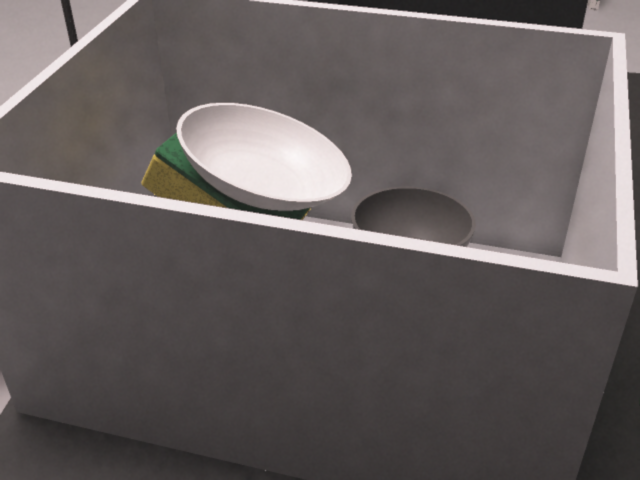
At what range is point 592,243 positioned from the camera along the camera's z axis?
0.517 meters

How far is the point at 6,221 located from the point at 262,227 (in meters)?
0.166

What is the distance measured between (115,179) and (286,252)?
30.0 cm

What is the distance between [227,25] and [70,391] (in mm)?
331

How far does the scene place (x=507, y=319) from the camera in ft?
1.375

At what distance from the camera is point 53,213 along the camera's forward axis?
463mm

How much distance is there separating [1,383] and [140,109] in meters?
1.001

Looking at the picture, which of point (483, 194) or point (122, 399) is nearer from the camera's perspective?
point (122, 399)

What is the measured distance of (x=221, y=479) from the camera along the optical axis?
558 mm

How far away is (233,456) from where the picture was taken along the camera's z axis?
0.565 metres

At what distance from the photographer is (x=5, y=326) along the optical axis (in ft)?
1.784

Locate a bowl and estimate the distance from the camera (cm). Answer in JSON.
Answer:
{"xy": [262, 156], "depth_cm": 60.5}

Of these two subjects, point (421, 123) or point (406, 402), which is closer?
point (406, 402)

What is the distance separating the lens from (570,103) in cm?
64.7

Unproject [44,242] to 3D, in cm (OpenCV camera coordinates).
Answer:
(-16.6, 0.2, 48.1)

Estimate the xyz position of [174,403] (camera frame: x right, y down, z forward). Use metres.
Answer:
(-0.099, 0.112, 0.545)

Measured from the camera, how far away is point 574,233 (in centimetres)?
65.1
